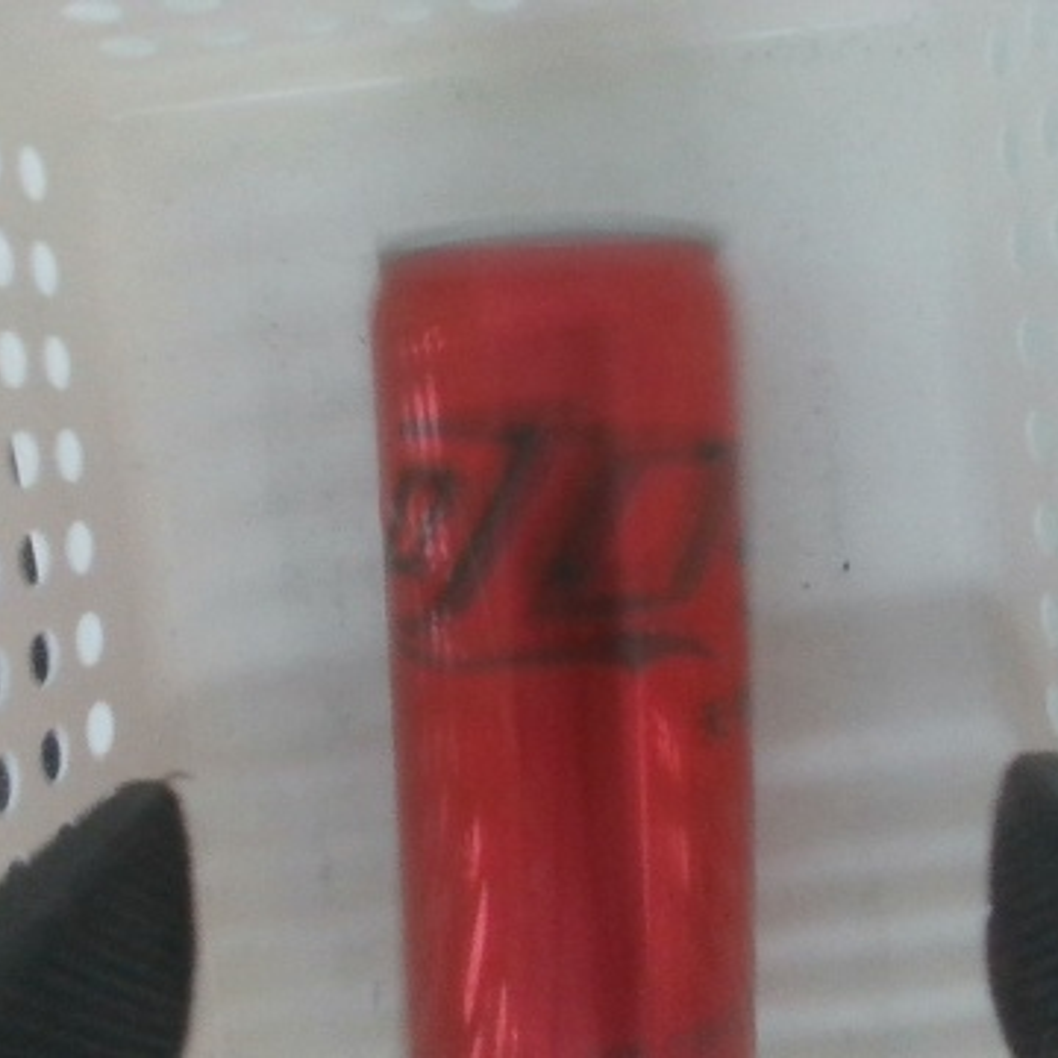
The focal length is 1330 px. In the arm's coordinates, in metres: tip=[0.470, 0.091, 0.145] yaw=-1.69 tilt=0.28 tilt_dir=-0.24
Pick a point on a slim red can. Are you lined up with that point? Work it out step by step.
Slim red can: at (556, 648)
Spot straight below the gripper: (558, 716)
Offset right in the image ~ 0.000 m
Offset up in the image ~ 0.009 m
Image right, in the arm's axes = (cos(yaw), sin(yaw)) = (cos(-1.69), sin(-1.69)) = (-0.119, -0.993)
Image up, in the arm's axes = (-sin(yaw), cos(yaw)) = (0.993, -0.119)
Move = offset right * image right + offset up * image up = 0.000 * (-0.119, -0.993) + 0.009 * (0.993, -0.119) = (0.009, -0.001) m
New position = tip + move = (0.470, 0.091) + (0.009, -0.001) = (0.479, 0.090) m
Length of the move = sqrt(0.009**2 + (-0.001)**2) = 0.009 m
Lined up (within 0.02 m)? 0.009 < 0.02, so yes
